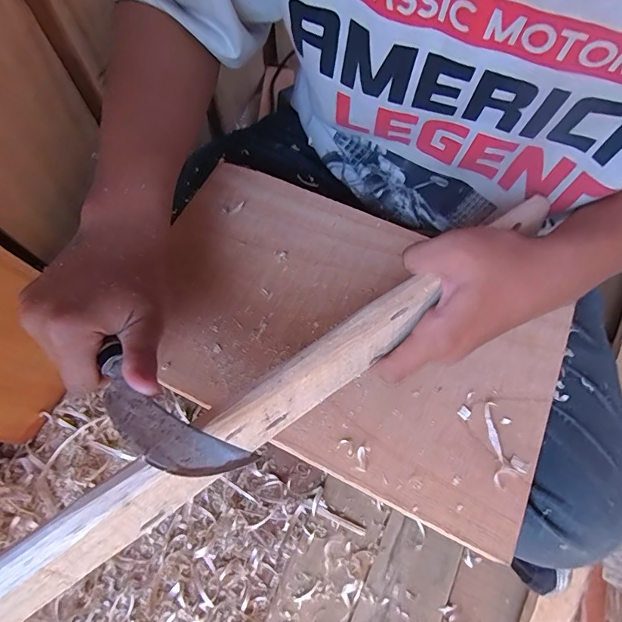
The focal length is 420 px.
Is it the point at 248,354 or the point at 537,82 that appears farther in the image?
the point at 248,354

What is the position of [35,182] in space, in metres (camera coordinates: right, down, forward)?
(-0.236, -0.110, 0.361)

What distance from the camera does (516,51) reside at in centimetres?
22.9

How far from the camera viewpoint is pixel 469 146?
0.314 m

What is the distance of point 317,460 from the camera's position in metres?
0.284

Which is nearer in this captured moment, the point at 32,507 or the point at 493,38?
the point at 493,38

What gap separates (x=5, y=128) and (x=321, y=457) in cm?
33.8

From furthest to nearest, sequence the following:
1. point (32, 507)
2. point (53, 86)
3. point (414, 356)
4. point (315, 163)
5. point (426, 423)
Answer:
point (32, 507)
point (315, 163)
point (53, 86)
point (426, 423)
point (414, 356)

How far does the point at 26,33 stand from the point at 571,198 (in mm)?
409

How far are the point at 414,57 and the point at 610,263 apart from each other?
18.2 centimetres

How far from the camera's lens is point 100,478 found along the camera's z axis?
0.489 metres

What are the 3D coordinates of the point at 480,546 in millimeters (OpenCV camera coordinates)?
(106, 147, 263)

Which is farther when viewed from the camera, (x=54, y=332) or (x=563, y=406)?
(x=563, y=406)

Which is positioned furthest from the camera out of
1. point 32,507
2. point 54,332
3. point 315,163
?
point 32,507

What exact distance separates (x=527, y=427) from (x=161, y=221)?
29.0 centimetres

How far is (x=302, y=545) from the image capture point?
18.72 inches

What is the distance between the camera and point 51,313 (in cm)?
22.8

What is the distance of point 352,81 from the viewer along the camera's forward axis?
0.950 feet

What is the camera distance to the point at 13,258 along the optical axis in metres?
0.364

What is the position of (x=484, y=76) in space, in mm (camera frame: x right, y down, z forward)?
(103, -139, 250)

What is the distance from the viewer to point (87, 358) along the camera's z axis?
23.7 cm

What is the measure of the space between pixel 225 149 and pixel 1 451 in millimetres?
437

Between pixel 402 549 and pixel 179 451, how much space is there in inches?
15.68
